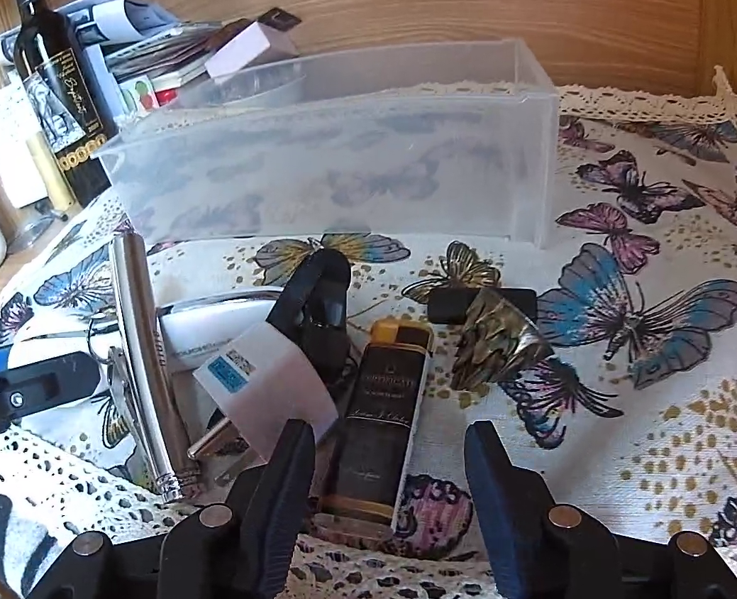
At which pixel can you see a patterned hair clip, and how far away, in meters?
(491, 333), 0.132 meters

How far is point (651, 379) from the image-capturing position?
0.387ft

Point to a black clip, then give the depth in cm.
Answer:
(317, 304), 15.5 cm

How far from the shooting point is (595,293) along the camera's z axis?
0.17m

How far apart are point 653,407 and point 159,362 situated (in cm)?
16.2

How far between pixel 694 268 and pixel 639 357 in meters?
0.06

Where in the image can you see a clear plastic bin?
[342, 169]

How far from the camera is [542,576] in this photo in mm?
58

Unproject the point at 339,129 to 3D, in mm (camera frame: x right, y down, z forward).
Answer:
(-13, -75, 183)

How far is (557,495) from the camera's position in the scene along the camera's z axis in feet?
0.34

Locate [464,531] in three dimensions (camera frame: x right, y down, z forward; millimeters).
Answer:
(26, 63, 106)

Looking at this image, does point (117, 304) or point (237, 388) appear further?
point (117, 304)

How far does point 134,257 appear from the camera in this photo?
0.507ft

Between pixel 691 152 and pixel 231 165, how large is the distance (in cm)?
32.4

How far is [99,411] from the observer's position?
0.16 meters

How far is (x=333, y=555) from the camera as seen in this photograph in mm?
106

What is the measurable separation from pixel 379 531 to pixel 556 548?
5.9 centimetres

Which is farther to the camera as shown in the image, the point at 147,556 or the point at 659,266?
the point at 659,266

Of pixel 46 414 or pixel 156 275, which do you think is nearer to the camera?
pixel 46 414

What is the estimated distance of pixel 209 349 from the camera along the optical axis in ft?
0.52
